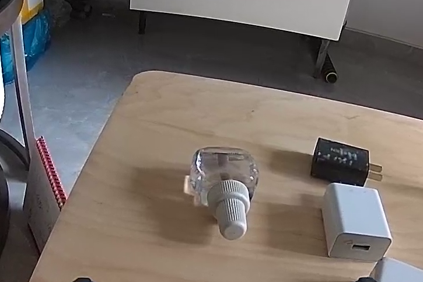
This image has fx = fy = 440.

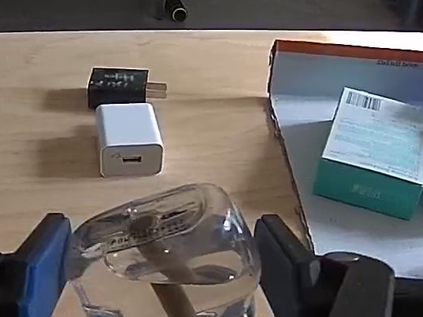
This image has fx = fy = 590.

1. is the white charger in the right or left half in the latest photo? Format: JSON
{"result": "left"}
